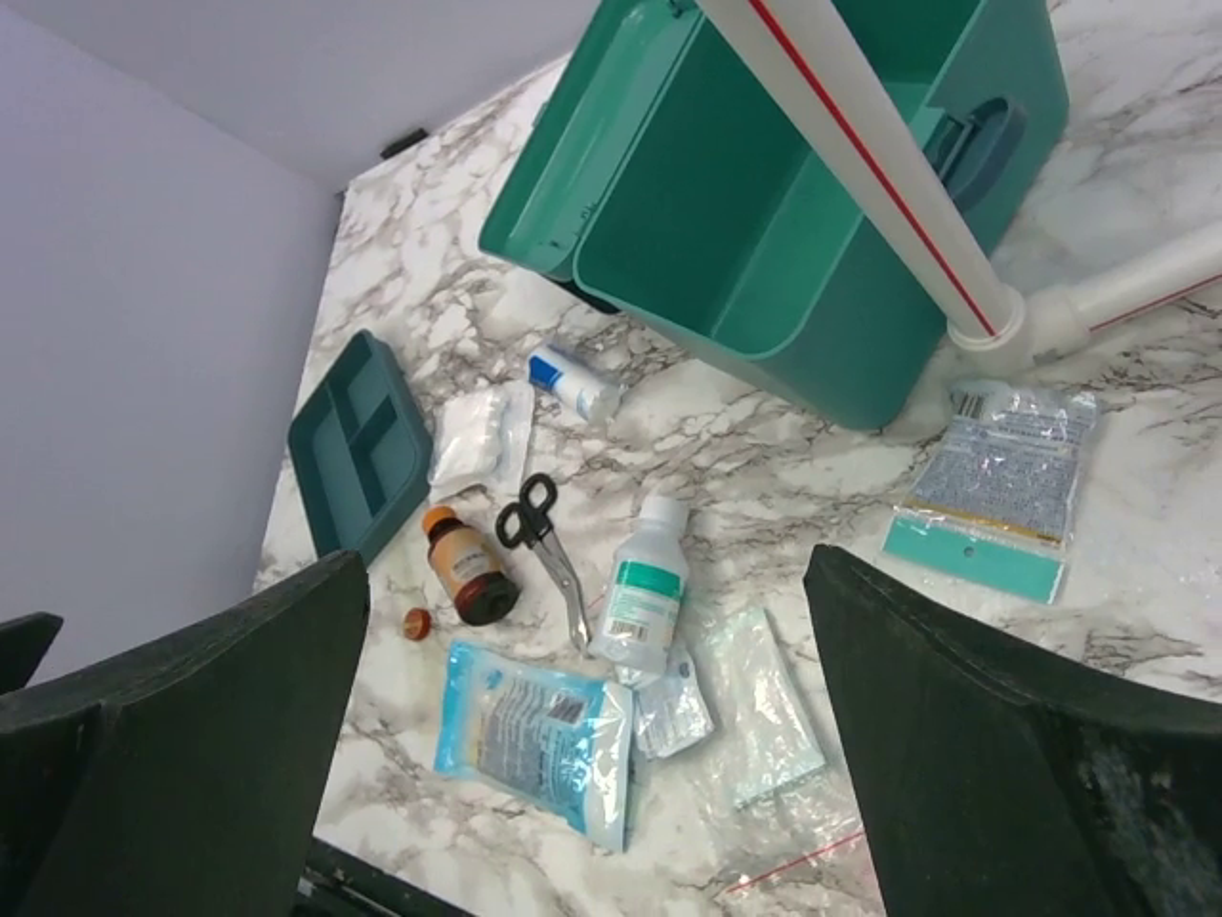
(1) If the gripper fingers can only open to 0.06 m, is the brown bottle too wide to fit between them?
Solution: No
(2) To be placed on the brown bottle, does the dark teal compartment tray at [358, 438] have to go down or up in the frame?
Solution: Down
(3) Does moving the small packet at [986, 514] to where the brown bottle is mean moving it farther from the camera or closer to the camera?
Solution: Farther
(4) Does moving the dark teal compartment tray at [358, 438] to where the small packet is mean moving it farther from the camera or closer to the camera?
Solution: Closer
(5) left or right: which way must the dark teal compartment tray at [358, 438] shift to be centred horizontally in the frame?
Solution: Right
(6) What horizontal direction, left or right, takes the small packet to the brown bottle in this picture?
Solution: Left
